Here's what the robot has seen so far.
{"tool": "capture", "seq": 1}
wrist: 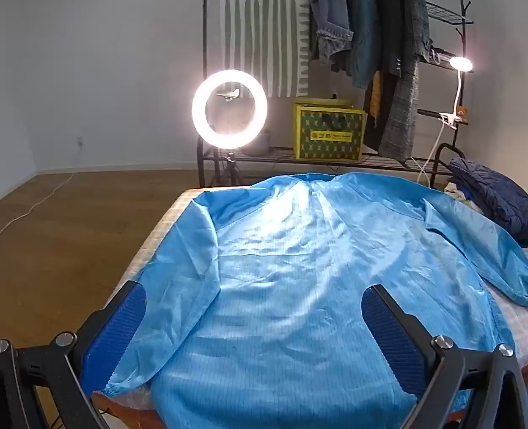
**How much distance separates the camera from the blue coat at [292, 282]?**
Roughly 43.5 centimeters.

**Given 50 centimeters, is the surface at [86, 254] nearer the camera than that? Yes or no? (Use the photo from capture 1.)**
no

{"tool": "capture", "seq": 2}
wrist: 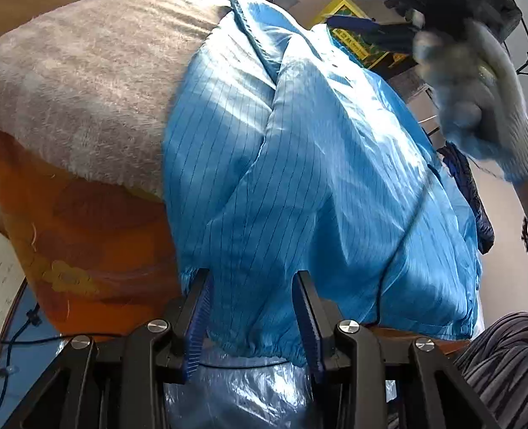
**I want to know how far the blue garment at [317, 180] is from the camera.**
14.1 centimeters from the camera.

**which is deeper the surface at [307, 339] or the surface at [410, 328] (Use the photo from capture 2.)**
I think the surface at [410, 328].

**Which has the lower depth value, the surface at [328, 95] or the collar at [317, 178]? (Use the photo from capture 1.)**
The collar at [317, 178] is nearer.

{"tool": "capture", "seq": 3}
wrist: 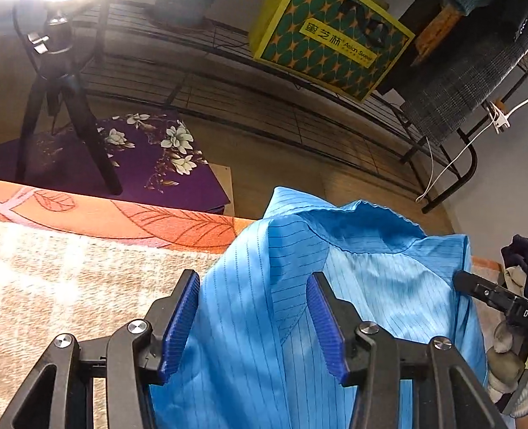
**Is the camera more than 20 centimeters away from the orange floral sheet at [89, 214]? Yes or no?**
no

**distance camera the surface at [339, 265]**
That's 16.1 centimeters.

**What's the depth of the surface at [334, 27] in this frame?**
Roughly 45.6 centimeters from the viewpoint.

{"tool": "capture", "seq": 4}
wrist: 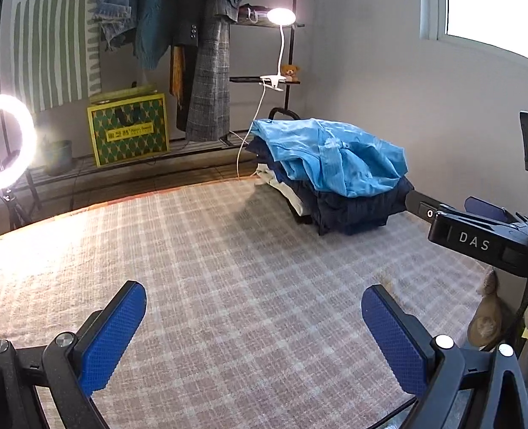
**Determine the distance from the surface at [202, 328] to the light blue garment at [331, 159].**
The distance is about 36.4 centimeters.

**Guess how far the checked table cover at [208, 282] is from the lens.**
Estimated at 39.8 centimeters.

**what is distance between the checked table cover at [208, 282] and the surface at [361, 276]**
Around 26.2 centimeters.

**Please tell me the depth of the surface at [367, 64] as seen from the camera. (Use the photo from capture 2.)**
101.6 centimeters, roughly.

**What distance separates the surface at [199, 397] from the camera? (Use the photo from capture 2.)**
It's roughly 33.0 centimeters from the lens.

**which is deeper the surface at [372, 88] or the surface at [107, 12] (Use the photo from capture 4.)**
The more distant is the surface at [372, 88].

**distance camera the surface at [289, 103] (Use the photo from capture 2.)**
Its depth is about 16.1 centimeters.

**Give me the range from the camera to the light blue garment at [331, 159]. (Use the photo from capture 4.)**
Looks like 47.2 centimeters.

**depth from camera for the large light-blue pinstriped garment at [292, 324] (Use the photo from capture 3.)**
12.6 centimeters from the camera.

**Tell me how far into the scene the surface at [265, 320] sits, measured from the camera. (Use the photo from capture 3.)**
Roughly 10.4 centimeters.

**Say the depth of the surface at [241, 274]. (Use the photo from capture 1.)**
About 45.8 centimeters.

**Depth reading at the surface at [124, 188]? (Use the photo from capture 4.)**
It's roughly 120.8 centimeters from the lens.

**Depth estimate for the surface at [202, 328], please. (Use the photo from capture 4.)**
32.8 centimeters, roughly.

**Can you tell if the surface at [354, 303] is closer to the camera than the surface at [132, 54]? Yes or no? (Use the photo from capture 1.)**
yes

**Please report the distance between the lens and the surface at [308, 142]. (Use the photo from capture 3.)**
Its depth is about 85.2 centimeters.

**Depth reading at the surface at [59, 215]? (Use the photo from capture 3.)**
Maybe 12.2 centimeters.

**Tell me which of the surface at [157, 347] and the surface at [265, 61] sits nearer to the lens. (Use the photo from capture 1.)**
The closer one is the surface at [157, 347].

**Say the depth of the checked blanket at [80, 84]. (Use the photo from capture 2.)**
It's about 10.5 centimeters away.

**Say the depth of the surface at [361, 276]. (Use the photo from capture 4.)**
I'd estimate 42.8 centimeters.

